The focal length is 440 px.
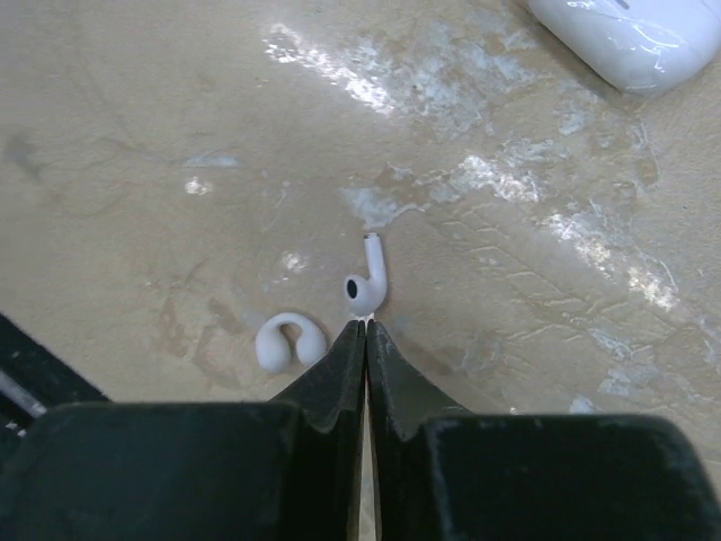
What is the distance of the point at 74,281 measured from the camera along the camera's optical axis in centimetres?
19.9

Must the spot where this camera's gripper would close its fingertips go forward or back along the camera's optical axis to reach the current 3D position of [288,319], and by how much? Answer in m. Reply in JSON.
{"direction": "forward", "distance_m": 0.028}

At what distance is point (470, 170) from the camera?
165 mm

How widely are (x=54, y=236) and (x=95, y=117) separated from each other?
56mm

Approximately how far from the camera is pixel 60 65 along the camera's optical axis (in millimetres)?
190

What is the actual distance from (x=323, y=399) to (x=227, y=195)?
126mm

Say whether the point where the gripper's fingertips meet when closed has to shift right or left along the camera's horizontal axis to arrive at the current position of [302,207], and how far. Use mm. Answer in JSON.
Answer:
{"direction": "left", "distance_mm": 25}

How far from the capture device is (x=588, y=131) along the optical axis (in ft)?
0.514

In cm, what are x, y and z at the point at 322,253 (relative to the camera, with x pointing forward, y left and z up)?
(17.8, 1.9, 1.0)

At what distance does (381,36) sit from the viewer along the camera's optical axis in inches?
6.52

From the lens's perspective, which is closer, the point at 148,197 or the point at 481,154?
the point at 481,154

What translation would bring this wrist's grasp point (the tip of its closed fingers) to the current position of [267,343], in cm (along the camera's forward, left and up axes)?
(2.4, 3.8, -0.8)

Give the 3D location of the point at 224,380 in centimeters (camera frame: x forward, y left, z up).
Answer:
(19.1, 6.2, -4.4)

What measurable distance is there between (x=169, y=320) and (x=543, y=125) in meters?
0.171

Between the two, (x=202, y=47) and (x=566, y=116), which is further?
(x=202, y=47)

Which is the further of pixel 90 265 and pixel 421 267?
pixel 90 265

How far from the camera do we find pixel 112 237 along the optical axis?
193 millimetres

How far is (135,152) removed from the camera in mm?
187

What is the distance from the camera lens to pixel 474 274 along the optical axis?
169 millimetres

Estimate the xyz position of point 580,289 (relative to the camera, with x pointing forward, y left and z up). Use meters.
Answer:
(0.163, -0.078, -0.004)

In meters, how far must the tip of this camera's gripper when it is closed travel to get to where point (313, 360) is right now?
0.035

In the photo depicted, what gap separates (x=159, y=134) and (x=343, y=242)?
0.091 meters

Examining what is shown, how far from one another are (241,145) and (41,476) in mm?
165

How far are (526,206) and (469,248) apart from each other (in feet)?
0.084

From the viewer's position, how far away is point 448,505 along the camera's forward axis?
0.029 meters
